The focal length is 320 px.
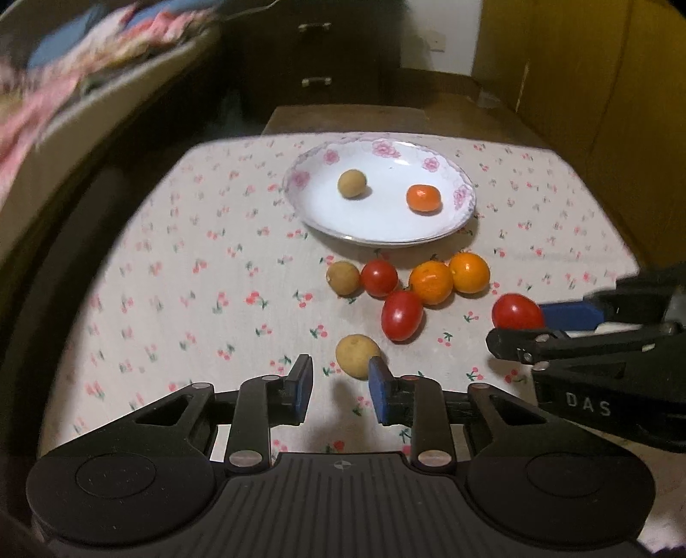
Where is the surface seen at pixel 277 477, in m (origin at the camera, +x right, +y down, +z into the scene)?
(-0.013, 0.037, 0.055)

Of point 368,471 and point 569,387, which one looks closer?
point 368,471

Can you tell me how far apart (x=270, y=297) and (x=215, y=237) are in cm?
9.9

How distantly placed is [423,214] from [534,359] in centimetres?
20.5

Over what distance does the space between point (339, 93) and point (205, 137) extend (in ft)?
1.691

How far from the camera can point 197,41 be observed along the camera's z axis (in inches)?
21.67

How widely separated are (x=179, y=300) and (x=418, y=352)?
7.81 inches

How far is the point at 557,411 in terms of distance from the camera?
3.88 inches

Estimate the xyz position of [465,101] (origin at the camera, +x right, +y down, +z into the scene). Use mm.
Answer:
(597, -908, 1265)

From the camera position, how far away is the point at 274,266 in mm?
273

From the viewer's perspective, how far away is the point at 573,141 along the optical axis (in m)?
0.697

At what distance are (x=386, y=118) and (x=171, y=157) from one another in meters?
0.404

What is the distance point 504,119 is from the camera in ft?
3.471

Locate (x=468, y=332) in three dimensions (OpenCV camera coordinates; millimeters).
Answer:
(99, 33, 235)

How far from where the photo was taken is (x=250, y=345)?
22.7 cm

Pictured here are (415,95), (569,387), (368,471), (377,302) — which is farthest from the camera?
(415,95)

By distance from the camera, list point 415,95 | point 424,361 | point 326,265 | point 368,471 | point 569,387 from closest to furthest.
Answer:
point 368,471 → point 569,387 → point 424,361 → point 326,265 → point 415,95

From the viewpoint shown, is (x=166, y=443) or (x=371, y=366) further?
(x=371, y=366)

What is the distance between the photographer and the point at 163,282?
0.260m

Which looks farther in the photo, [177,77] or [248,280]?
[177,77]

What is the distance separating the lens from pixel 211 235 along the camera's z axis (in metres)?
0.297

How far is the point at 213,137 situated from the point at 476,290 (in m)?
0.815

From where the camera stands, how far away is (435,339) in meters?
0.232
